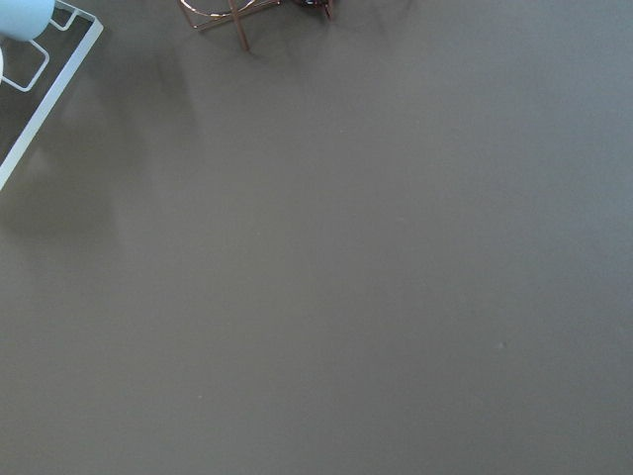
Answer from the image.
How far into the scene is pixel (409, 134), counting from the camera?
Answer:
From where the picture was taken, pixel (409, 134) is about 0.42 meters away.
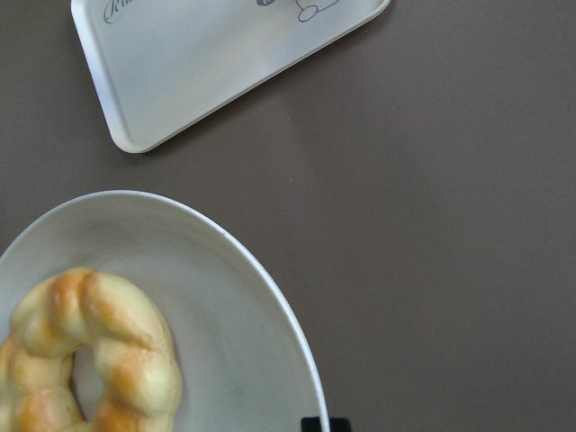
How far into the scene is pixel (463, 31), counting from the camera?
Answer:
From where the picture was taken, pixel (463, 31) is about 0.33 meters away.
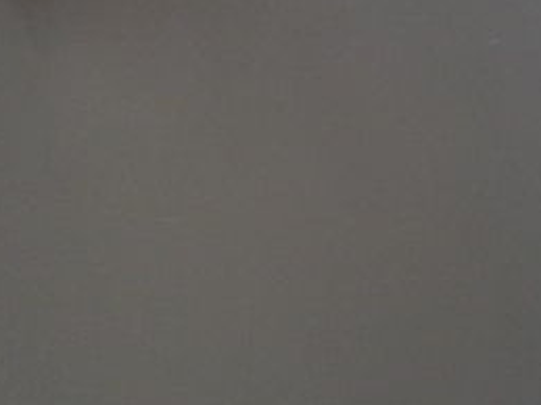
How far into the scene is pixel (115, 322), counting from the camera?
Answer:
From where the picture was taken, pixel (115, 322) is about 0.39 meters away.
